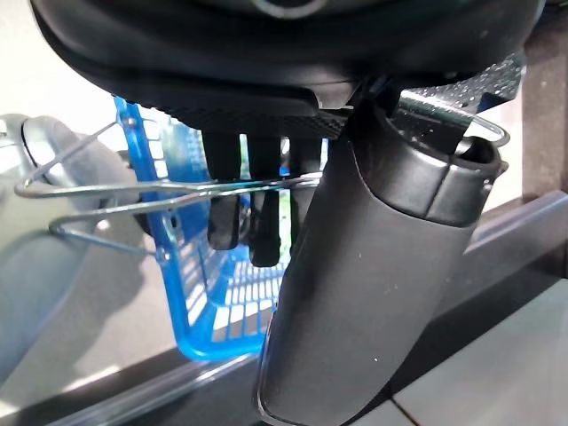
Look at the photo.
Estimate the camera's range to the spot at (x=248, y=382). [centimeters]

54.8 cm

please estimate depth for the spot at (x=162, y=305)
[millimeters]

596 mm

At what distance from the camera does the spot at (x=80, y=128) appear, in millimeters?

511 mm

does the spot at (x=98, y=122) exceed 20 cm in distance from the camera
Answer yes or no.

Yes

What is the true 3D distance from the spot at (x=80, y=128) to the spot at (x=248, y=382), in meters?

0.554 m

